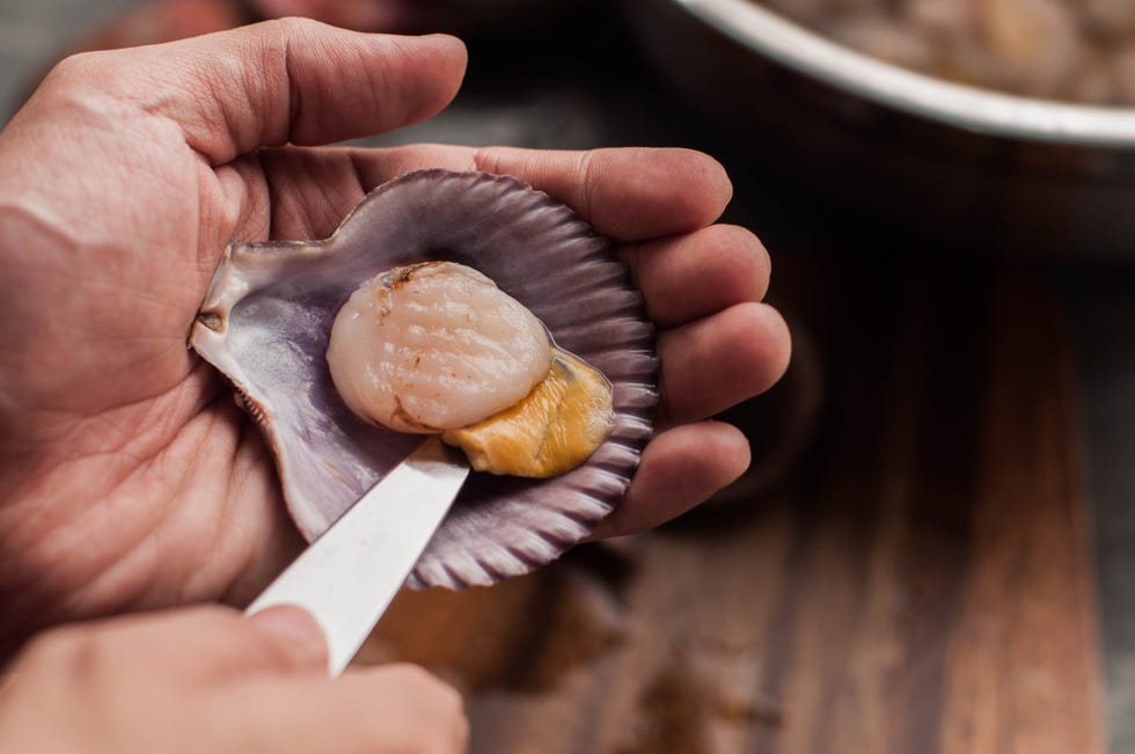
object width the knife at x=370, y=550:
16 mm
the purple scallop shell at x=353, y=452 width across:
92 mm
